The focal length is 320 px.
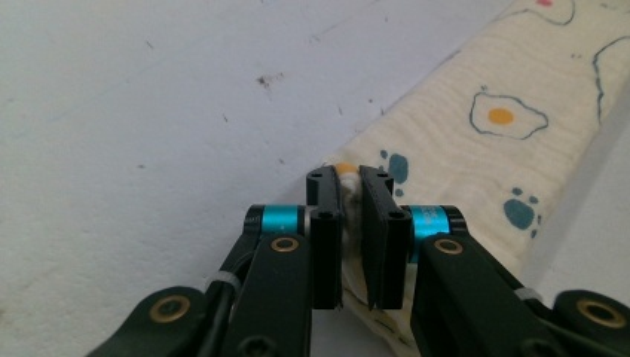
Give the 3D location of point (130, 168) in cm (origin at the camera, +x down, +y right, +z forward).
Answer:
(-0.4, -7.3, 12.7)

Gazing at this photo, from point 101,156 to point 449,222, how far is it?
5.07 inches

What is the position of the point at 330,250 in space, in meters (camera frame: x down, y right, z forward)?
(0.017, 0.004, 0.077)

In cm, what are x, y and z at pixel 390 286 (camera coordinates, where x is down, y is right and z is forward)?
(2.6, 1.8, 7.8)

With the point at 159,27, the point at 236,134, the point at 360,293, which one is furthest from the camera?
the point at 159,27

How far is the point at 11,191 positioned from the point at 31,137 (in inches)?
0.92

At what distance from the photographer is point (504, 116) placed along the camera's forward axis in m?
0.140

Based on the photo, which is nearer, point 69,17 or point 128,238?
point 128,238

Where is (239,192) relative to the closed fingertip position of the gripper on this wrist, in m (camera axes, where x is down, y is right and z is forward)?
(-0.002, -0.039, 0.015)

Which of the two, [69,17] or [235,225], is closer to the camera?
[235,225]

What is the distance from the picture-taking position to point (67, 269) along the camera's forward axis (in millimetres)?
108

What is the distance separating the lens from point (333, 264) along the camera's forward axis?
7.7 cm

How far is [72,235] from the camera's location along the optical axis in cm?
11.3

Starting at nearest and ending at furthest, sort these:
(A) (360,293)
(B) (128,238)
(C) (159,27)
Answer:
(A) (360,293)
(B) (128,238)
(C) (159,27)

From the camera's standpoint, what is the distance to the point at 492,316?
0.051 meters

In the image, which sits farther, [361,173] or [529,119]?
[529,119]

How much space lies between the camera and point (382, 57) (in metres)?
0.173

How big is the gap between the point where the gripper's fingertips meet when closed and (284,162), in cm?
3.5

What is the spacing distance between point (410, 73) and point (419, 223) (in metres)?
0.116

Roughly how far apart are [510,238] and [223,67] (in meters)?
0.139

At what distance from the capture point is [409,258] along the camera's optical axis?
0.077 m

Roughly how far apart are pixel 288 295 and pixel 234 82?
122 mm

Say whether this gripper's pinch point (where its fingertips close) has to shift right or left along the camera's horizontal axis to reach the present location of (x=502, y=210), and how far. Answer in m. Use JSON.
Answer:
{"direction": "right", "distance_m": 0.049}

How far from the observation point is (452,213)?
0.266 ft

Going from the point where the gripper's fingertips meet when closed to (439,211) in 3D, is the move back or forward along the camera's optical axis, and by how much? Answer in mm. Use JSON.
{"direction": "back", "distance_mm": 32}

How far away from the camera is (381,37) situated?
0.588ft
